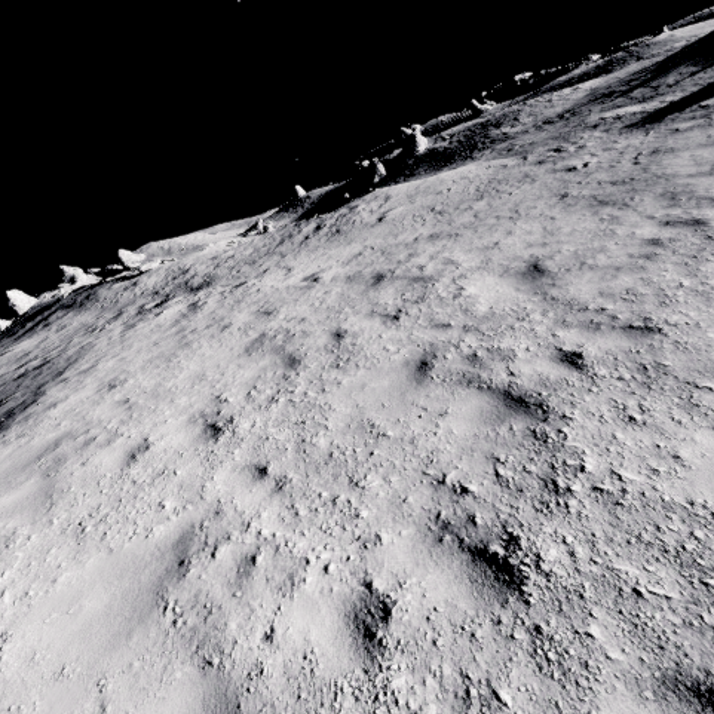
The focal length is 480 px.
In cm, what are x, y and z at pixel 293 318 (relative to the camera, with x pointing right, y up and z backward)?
(-153, 95, -1104)

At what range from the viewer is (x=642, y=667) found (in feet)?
10.3

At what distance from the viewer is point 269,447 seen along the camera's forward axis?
20.0ft

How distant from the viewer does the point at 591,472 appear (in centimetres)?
453

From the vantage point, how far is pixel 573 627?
3433 mm

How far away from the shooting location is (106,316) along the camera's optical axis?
21.7 m

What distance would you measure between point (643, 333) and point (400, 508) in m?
4.03

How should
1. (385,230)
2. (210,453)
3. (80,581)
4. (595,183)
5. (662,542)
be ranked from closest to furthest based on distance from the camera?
1. (662,542)
2. (80,581)
3. (210,453)
4. (595,183)
5. (385,230)

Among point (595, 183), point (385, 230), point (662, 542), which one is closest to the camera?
point (662, 542)

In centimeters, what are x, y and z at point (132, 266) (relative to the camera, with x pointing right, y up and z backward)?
(-1572, 640, -3174)

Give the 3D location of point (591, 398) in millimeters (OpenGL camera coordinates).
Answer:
(2544, -422, -5457)

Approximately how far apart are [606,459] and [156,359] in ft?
30.0

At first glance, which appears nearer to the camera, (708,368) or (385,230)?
(708,368)

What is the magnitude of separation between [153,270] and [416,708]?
3118 centimetres

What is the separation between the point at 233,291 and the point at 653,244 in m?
13.4

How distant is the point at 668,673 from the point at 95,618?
14.0 ft

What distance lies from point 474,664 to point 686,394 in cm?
353

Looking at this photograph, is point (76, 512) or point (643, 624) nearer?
point (643, 624)

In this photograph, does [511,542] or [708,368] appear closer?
[511,542]

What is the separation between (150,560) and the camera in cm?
467

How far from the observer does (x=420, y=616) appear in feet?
12.3

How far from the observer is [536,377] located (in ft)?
20.0

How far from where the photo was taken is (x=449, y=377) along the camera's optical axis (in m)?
6.59
